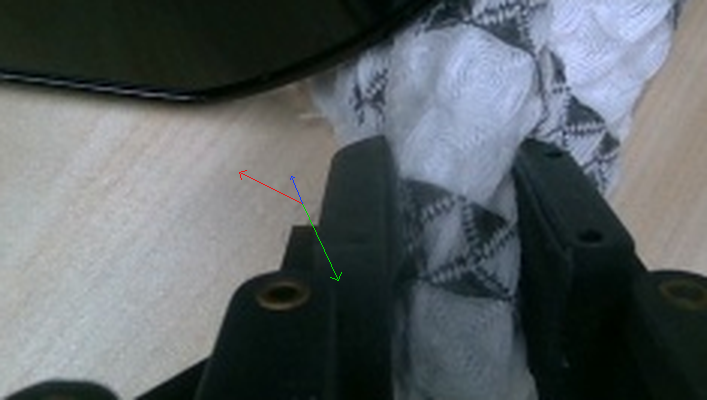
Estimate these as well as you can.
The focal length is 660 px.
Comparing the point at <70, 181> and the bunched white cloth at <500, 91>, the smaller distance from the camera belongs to the bunched white cloth at <500, 91>.
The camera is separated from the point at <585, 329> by 72 millimetres.
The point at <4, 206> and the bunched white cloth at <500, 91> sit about 89 millimetres from each other.
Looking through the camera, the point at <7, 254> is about 117 millimetres away.
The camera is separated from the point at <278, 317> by 64 millimetres.
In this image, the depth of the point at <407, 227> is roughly 82 millimetres.
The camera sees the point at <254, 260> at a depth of 122 millimetres.
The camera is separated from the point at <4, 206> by 118 millimetres.
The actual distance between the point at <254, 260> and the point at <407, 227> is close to 47 millimetres.
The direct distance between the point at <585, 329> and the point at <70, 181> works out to 92 millimetres.
